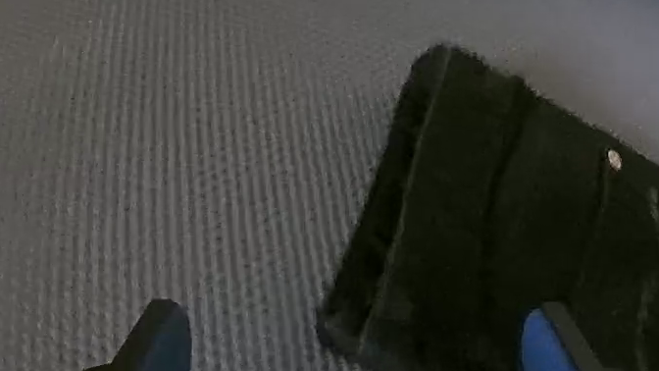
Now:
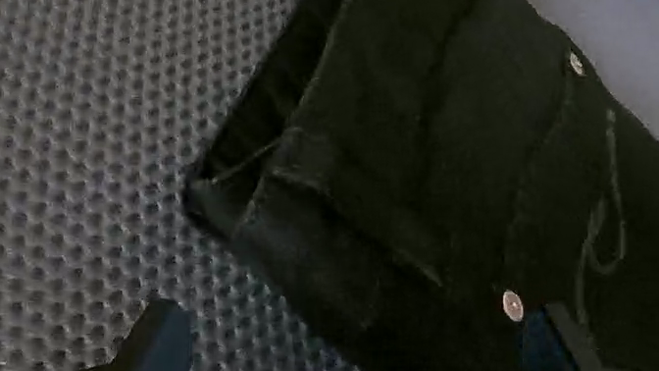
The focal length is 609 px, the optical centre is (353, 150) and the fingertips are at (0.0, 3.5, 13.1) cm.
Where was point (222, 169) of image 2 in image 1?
[345, 305]
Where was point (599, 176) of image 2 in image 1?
[648, 250]
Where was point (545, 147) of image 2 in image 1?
[594, 234]
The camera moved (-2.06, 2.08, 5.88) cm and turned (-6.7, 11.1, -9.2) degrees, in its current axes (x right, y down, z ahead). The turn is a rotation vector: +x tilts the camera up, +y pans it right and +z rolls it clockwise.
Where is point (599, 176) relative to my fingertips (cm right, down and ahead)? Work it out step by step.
Match in image 1: (648, 250)
Lens distortion: too large to triangulate
Estimated depth: about 24.7 cm
Right of the camera: about 10.6 cm
Down from the camera: about 1.1 cm
Offset = (right, down, depth) - fingertips = (10.6, 1.1, 24.7) - (0.0, 3.5, 13.1) = (10.6, -2.4, 11.6) cm
If I closed now, would that point be between the fingertips? no
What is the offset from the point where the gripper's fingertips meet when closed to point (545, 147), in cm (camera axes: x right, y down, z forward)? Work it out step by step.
Match in image 1: (594, 234)
Lens distortion: too large to triangulate
Estimated depth: about 22.7 cm
Right of the camera: about 7.4 cm
Down from the camera: about -0.1 cm
Offset = (right, down, depth) - fingertips = (7.4, -0.1, 22.7) - (0.0, 3.5, 13.1) = (7.4, -3.6, 9.6) cm
If I closed now, would that point be between the fingertips? no
